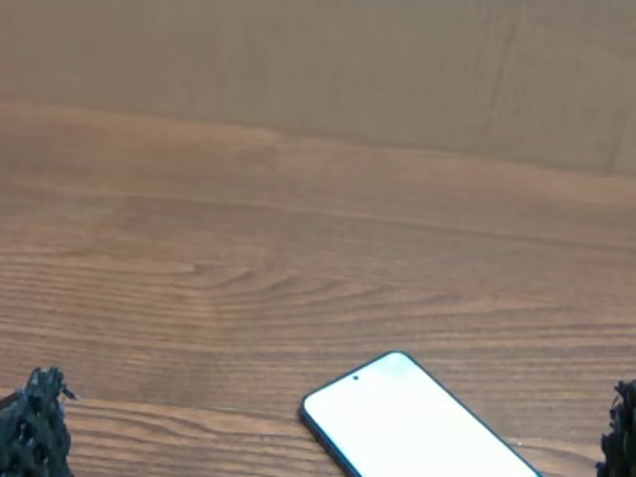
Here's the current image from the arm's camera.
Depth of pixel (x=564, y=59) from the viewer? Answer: ~56.1 centimeters
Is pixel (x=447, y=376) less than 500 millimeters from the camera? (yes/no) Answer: Yes
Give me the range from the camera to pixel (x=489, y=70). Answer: ~57.2 centimeters
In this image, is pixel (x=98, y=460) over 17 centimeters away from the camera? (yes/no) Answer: Yes
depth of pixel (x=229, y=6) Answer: ~55.5 centimeters
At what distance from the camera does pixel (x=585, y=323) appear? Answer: ~39.1 centimeters
